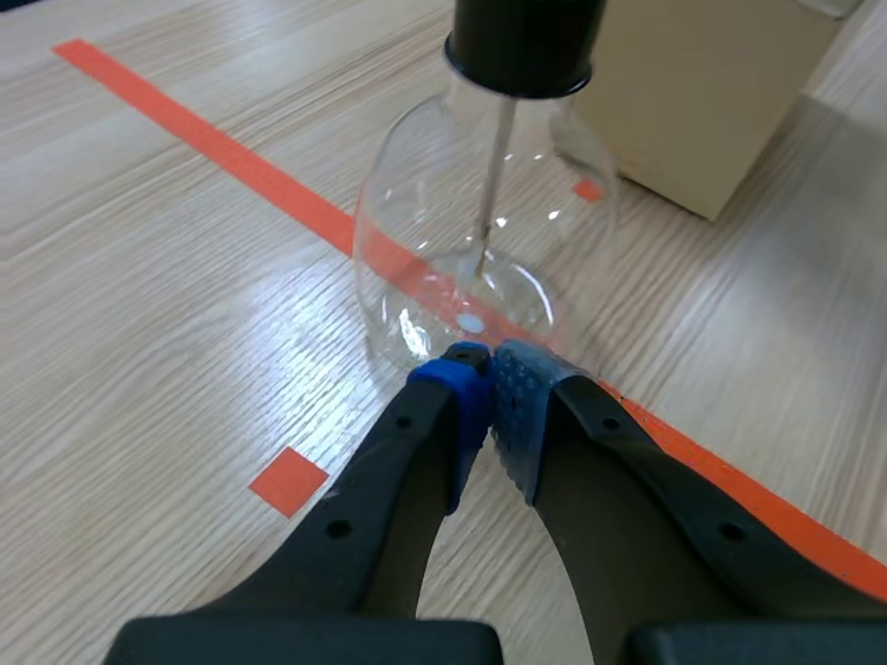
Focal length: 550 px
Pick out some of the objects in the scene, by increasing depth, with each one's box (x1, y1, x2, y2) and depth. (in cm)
1. clear glass bottle: [355, 4, 617, 367], 15.5 cm
2. orange tape strip: [54, 40, 887, 601], 19.1 cm
3. orange square sticker: [249, 447, 328, 518], 19.4 cm
4. cardboard box: [575, 0, 857, 220], 25.3 cm

